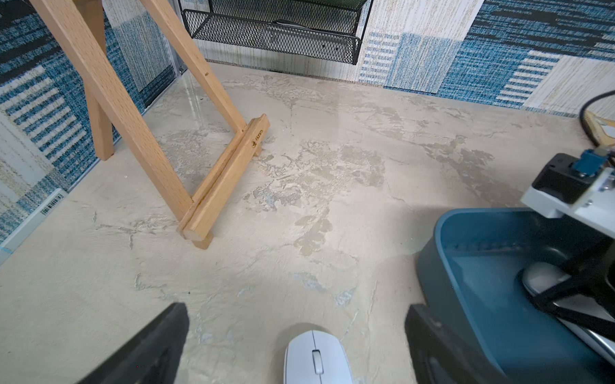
- the white mouse at (318, 361) distance from lens: 8 inches
- the table at (301, 162) to point (180, 281) depth separation: 5 inches
- point (552, 4) distance from viewpoint: 17 inches
- larger camera distance point (255, 102) or point (297, 231): point (255, 102)
- depth difference (point (498, 119) farther than point (375, 297)): 9 inches
- range to point (528, 145): 17 inches
